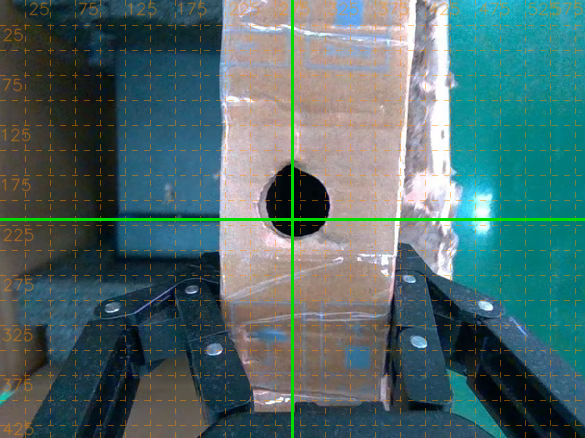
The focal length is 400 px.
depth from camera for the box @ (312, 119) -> 10.0 centimetres.
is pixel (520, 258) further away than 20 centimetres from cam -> Yes.
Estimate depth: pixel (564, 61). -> 39.0 centimetres.
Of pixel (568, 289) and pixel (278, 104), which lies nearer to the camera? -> Pixel (278, 104).
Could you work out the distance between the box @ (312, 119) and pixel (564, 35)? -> 41.5 centimetres.
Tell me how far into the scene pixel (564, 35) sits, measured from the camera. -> 38.6 centimetres.
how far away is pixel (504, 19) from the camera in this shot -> 37.9 centimetres.
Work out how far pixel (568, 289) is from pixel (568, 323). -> 4.1 centimetres.
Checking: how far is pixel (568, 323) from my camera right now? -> 44.4 centimetres.
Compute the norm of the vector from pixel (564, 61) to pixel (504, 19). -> 7.7 centimetres.
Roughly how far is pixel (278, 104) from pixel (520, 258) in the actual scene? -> 41.5 centimetres.
